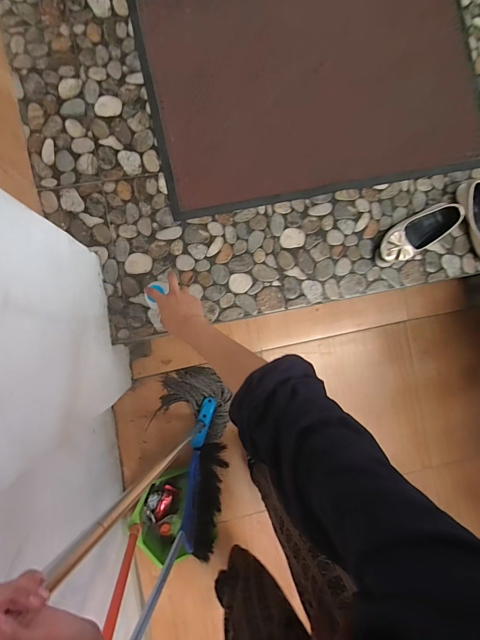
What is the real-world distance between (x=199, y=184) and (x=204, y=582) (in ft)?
3.858

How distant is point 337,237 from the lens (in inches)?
34.38

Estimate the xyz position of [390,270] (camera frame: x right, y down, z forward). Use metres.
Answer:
(0.401, -0.131, 0.885)

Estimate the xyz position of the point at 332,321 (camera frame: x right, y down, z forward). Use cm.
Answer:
(30.0, 0.5, 107.2)

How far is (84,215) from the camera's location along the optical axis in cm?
81.6

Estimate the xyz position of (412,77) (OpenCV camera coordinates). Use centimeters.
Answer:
(45.7, -64.3, 87.8)

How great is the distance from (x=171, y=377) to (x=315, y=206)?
0.640 metres

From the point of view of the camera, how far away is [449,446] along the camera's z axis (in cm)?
107.9

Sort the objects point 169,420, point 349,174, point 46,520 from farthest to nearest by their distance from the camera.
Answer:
point 169,420, point 349,174, point 46,520

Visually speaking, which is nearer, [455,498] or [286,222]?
[286,222]

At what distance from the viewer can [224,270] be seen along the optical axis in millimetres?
843

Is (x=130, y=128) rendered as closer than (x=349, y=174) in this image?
Yes

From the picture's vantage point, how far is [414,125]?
892 mm

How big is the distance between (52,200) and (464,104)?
42.79 inches

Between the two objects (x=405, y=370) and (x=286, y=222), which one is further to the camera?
(x=405, y=370)

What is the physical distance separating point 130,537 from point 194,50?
127.9 centimetres

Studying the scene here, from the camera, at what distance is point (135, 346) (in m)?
0.988

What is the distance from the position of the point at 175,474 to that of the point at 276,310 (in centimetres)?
59.2

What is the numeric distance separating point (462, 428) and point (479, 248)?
1.927ft

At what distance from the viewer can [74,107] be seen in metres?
0.819

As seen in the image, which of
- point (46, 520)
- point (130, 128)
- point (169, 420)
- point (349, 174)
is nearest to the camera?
point (46, 520)

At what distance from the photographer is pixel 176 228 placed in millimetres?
835

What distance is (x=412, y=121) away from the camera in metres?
0.893
